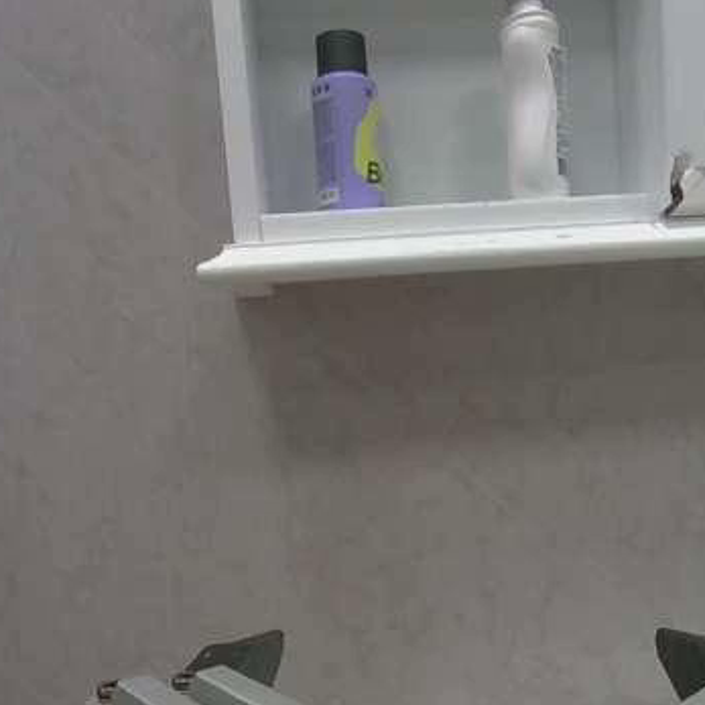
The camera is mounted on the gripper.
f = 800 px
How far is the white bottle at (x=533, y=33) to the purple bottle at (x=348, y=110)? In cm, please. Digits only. 12.8
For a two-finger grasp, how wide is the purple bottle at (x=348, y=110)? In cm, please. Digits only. 4.3
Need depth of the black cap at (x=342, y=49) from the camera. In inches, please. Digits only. 20.2
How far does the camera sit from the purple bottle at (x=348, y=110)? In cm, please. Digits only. 51.3
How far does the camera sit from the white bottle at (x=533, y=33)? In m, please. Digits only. 0.503
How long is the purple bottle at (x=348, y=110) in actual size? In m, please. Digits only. 0.116
